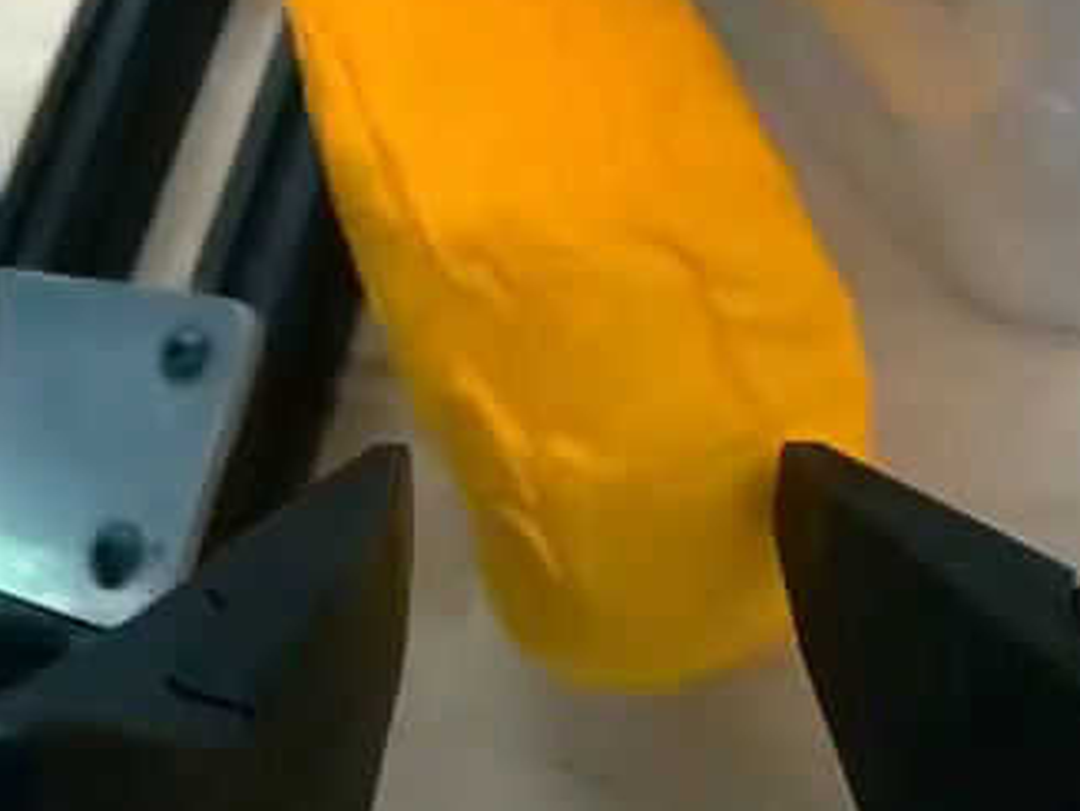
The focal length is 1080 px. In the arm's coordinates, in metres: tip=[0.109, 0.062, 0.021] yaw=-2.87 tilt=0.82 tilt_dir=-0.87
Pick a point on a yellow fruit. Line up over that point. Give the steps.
Yellow fruit: pixel (607, 299)
Where the gripper would land: (616, 489)
Offset right in the picture ~ 0.002 m
Offset up in the picture ~ 0.018 m
Picture right, in the arm's axes = (cos(yaw), sin(yaw)) = (cos(-2.87), sin(-2.87)) = (-0.963, -0.268)
Picture up, in the arm's axes = (-sin(yaw), cos(yaw)) = (0.268, -0.963)
Move = offset right * picture right + offset up * picture up = 0.002 * (-0.963, -0.268) + 0.018 * (0.268, -0.963) = (0.003, -0.018) m
Target = tip + move = (0.109, 0.062) + (0.003, -0.018) = (0.112, 0.044) m
Distance to move = sqrt(0.003**2 + (-0.018)**2) = 0.018 m
Lined up before moving (within 0.02 m)? 0.018 < 0.02, so yes
